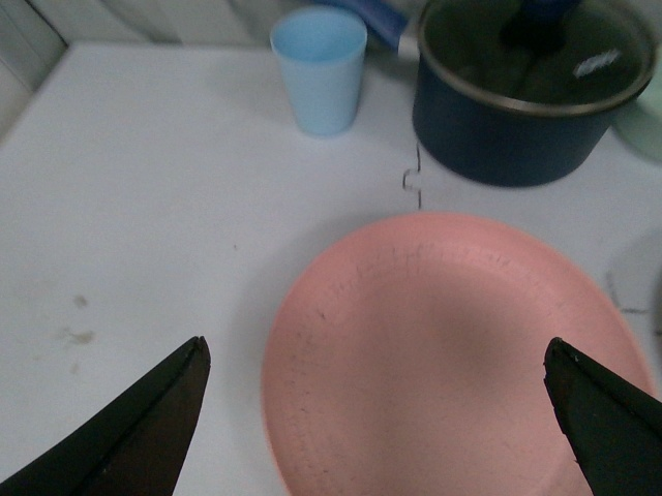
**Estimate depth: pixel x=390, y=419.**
0.254 m

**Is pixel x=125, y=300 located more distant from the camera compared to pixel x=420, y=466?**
yes

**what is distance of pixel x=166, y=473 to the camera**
0.082 m

